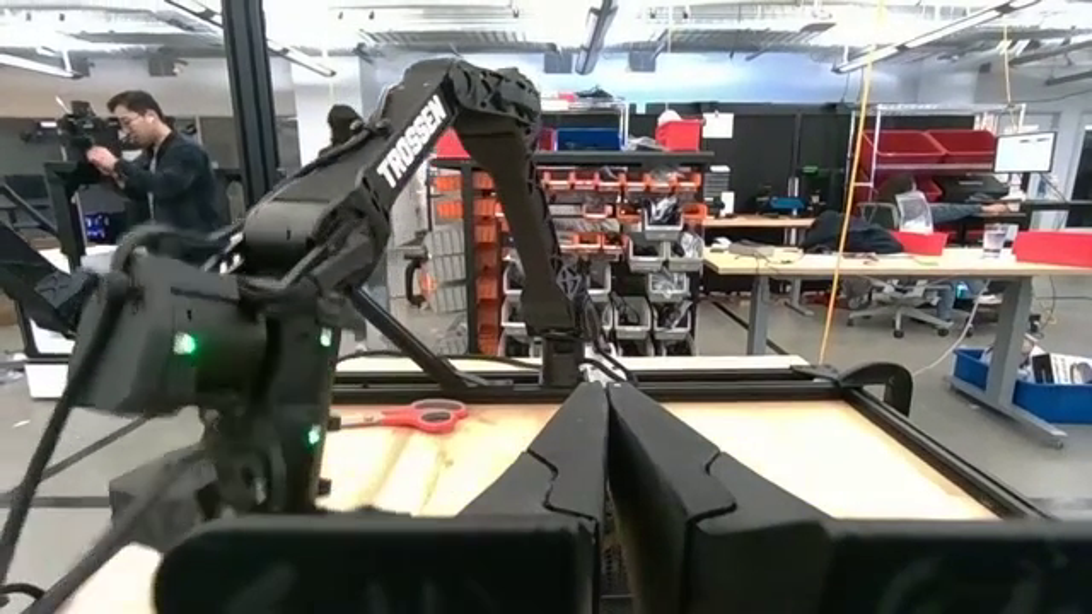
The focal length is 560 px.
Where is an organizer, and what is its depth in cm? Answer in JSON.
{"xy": [1060, 401], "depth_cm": 239.4}
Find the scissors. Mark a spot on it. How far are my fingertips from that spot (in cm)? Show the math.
Where the fingertips would meet: at (602, 403), depth: about 10.9 cm
Scissors: at (430, 415), depth: about 65.9 cm
Ahead = object depth - fingertip depth = 65.9 - 10.9 = 55.0 cm
Right of the fingertips: about -15.1 cm
Down from the fingertips: about 10.8 cm
Total distance = sqrt(ahead^2 + right^2 + down^2) = sqrt(55.0^2 + (-15.1)^2 + 10.8^2) = 58.0 cm
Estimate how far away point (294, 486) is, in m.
0.305
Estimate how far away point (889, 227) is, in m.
2.691
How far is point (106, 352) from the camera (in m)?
0.256
